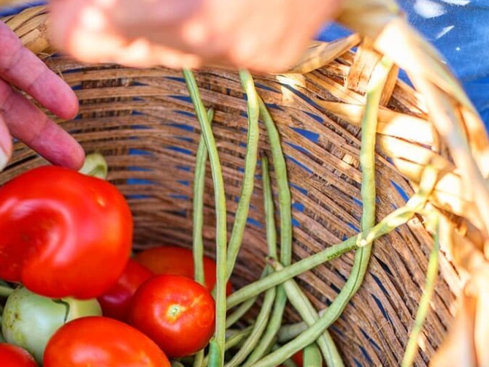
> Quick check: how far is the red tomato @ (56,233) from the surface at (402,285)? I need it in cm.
~16.8 cm
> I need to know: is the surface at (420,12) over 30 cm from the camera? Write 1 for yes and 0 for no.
1
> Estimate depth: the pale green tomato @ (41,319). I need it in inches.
~24.0 in
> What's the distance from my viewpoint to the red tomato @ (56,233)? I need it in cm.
~57.9 cm
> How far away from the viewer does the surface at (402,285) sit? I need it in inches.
~23.6 in
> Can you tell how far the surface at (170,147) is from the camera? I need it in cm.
~68.9 cm
